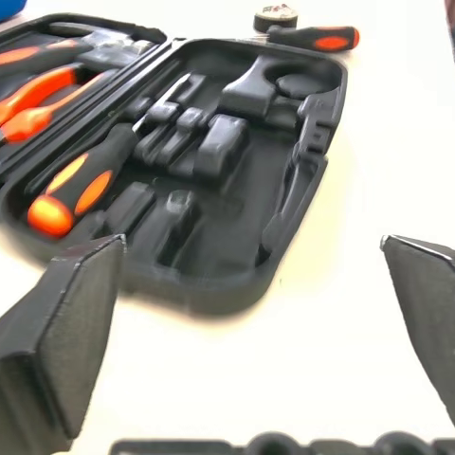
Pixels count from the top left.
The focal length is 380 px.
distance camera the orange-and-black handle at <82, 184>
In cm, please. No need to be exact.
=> 19
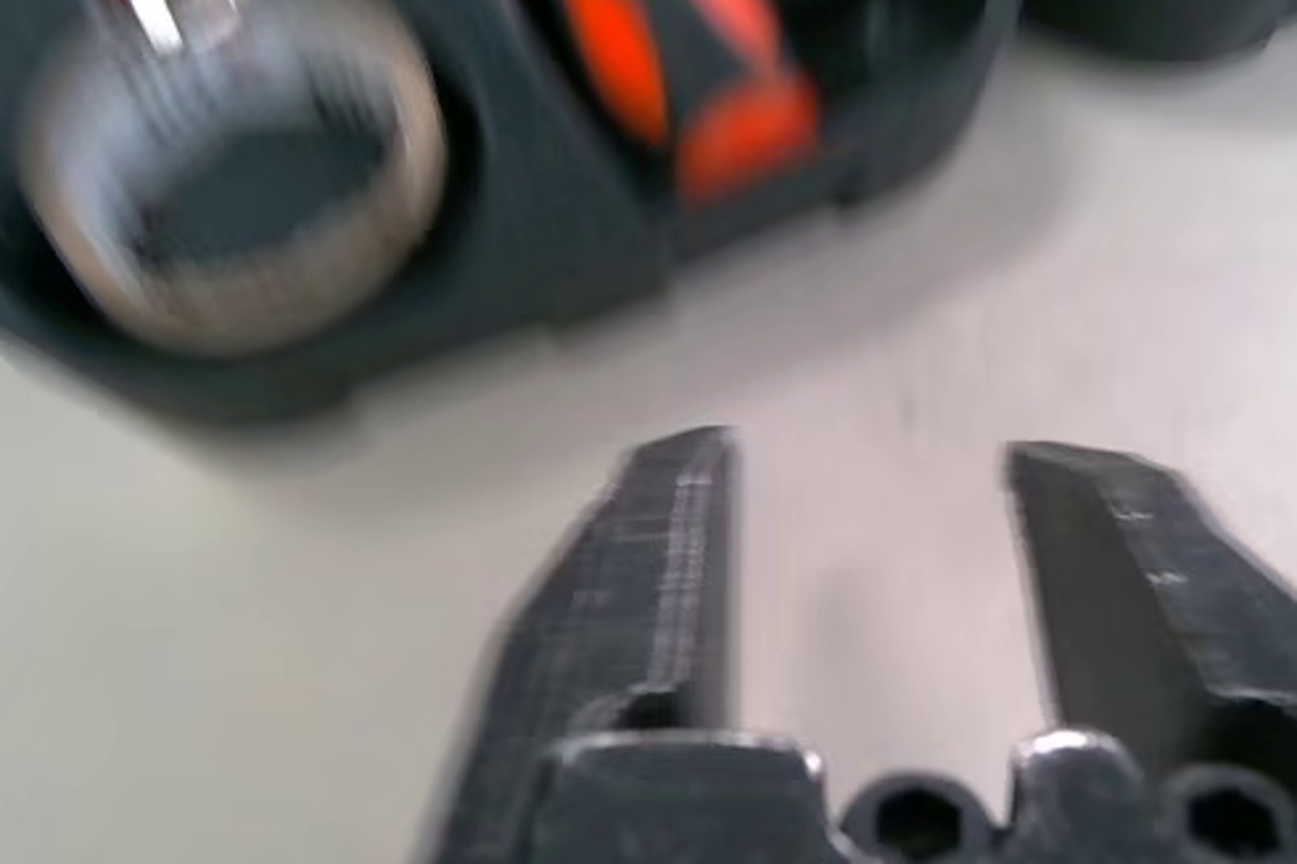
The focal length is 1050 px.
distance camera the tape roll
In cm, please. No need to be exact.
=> 14
